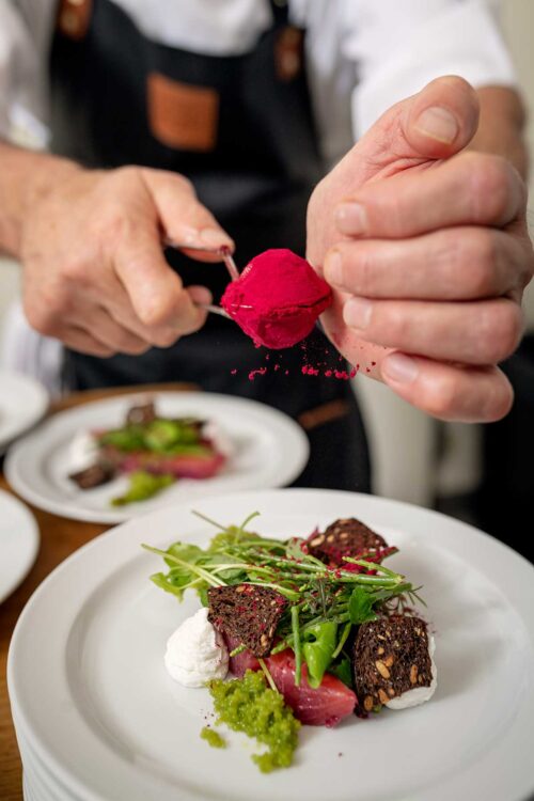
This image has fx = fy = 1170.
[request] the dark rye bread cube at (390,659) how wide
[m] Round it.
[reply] about 0.04 m
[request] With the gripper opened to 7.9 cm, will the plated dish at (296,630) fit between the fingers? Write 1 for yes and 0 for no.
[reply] 0
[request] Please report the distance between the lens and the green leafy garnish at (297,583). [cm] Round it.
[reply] about 60 cm
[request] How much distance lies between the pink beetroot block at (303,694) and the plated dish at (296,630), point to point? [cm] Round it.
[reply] about 3 cm
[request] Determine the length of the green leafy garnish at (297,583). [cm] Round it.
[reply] about 13 cm
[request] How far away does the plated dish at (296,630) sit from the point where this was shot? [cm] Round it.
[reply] about 57 cm
